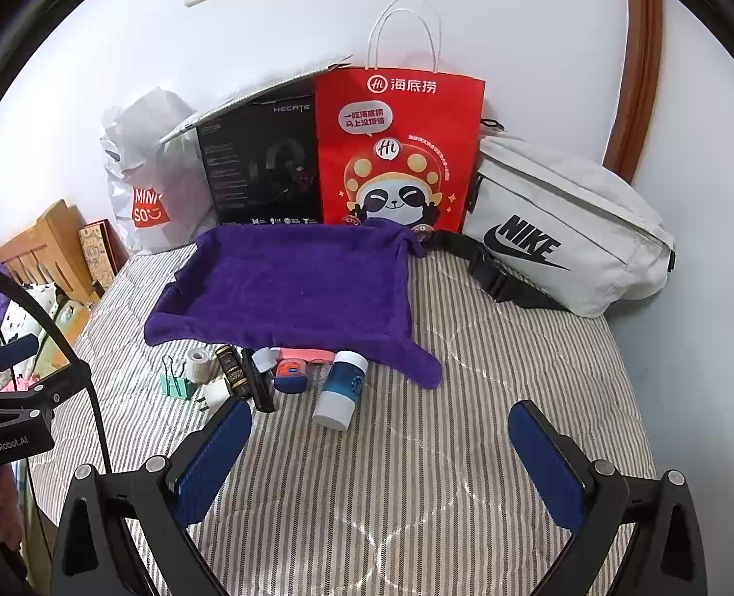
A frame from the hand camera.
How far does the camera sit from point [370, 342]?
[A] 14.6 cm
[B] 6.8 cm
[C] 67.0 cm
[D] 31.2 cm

D

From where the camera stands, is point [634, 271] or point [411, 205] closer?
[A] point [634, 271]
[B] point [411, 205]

A

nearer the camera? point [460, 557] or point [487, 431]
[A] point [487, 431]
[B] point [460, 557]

B

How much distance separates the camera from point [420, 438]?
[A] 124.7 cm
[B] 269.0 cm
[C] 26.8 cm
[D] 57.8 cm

C

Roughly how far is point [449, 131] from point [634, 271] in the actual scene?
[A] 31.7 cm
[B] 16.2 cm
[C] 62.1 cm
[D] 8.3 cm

A

